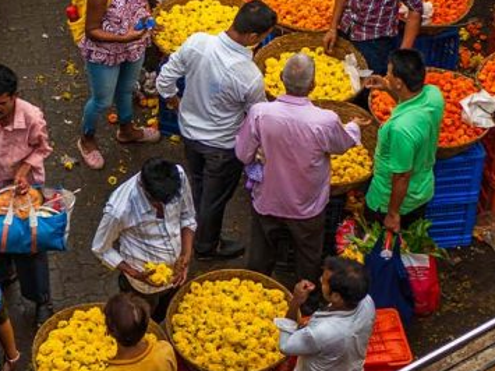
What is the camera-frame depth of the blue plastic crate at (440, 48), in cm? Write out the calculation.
Opposite edges: (414, 47), (459, 47)
Physical size parallel to the image plane ≈ 31.4 cm
Apparent size = 459 - 414 = 45 px
Focal length ≈ 1480 px
Depth = focal length · physical size / apparent size = 1480 · 31.4 / 45 = 1032.7 cm
